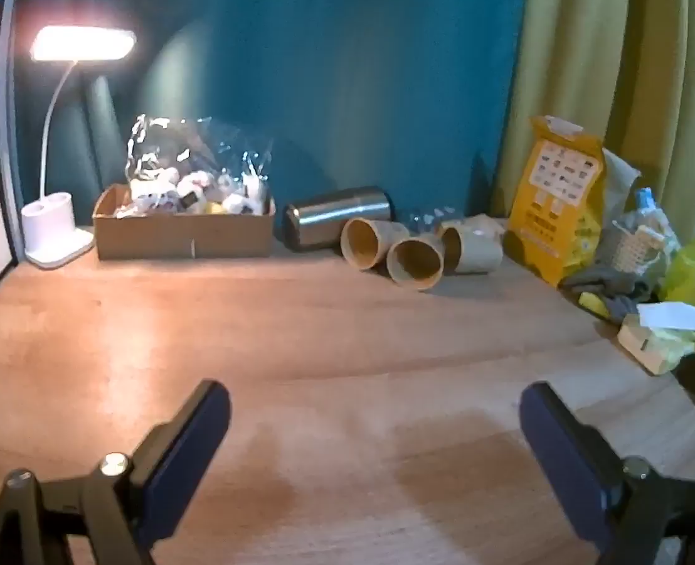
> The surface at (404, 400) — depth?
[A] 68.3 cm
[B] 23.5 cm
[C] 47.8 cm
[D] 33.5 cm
D
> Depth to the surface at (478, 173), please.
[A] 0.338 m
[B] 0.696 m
B
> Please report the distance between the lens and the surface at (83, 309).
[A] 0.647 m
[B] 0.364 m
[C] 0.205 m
B
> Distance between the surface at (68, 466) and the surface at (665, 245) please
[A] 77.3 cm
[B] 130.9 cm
A
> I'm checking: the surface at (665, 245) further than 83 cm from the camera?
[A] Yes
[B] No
B
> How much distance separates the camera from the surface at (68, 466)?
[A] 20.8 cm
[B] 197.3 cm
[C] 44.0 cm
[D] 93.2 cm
A
